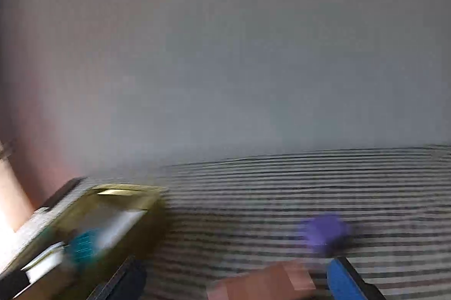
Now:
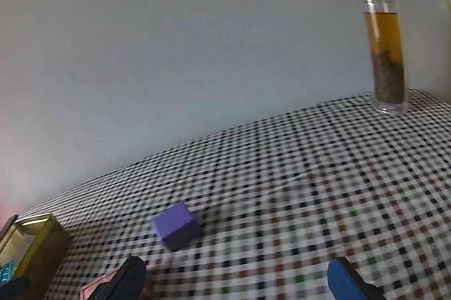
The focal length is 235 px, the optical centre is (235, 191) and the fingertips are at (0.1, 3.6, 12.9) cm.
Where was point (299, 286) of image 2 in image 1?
out of view
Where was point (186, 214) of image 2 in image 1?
[337, 224]
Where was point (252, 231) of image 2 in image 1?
[389, 250]
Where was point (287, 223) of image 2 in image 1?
[416, 248]
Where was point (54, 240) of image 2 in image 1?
[158, 219]
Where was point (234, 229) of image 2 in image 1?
[374, 245]
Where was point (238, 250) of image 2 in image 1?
[380, 265]
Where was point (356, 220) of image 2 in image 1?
out of view
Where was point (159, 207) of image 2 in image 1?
[289, 211]
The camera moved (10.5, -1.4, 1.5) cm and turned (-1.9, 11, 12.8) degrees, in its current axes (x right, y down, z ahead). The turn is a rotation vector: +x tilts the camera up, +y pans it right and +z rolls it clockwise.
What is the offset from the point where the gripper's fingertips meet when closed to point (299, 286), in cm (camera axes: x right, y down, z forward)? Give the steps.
In image 1: out of view, so can't triangulate
Depth by eye ≈ 14.6 cm
Right of the camera ≈ 4.4 cm
Down from the camera ≈ 6.4 cm
Offset = (right, down, depth) - fingertips = (4.4, 6.4, 14.6) - (0.1, 3.6, 12.9) = (4.3, 2.8, 1.7) cm
Between the fingers? no
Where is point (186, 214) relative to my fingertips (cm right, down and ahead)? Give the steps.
In image 1: (337, 224)
Lens distortion: too large to triangulate
Depth by eye ≈ 21.2 cm
Right of the camera = (x - centre x) × depth / focal length = (186 - 235) × 21.2 / 235 = -4.4 cm
Down from the camera = (y - centre y) × depth / focal length = (214 - 191) × 21.2 / 235 = 2.1 cm
Offset = (right, down, depth) - fingertips = (-4.4, 2.1, 21.2) - (0.1, 3.6, 12.9) = (-4.5, -1.5, 8.3) cm
Between the fingers? no
